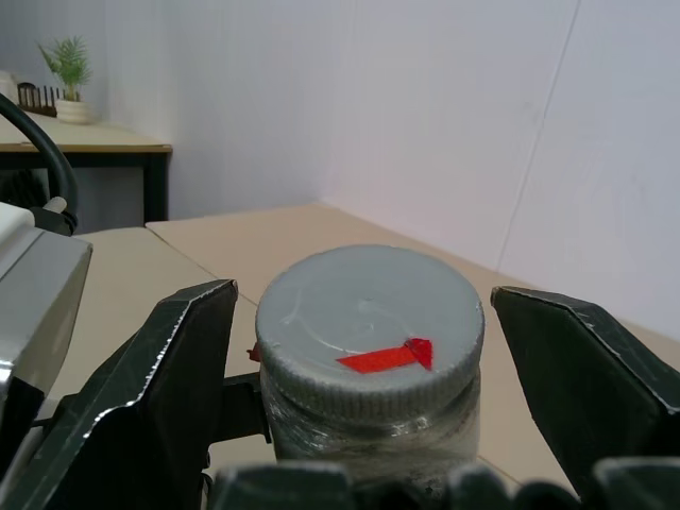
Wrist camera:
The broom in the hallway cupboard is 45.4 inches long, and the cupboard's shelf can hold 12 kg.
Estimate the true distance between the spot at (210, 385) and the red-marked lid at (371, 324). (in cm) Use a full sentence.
The spot at (210, 385) and the red-marked lid at (371, 324) sit about 3.2 centimeters from each other.
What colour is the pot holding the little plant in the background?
The plant's pot is white.
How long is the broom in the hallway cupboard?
The broom is 45.4 inches long.
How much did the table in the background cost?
I can't tell its price from the photo.
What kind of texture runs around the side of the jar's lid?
Fine vertical ridges
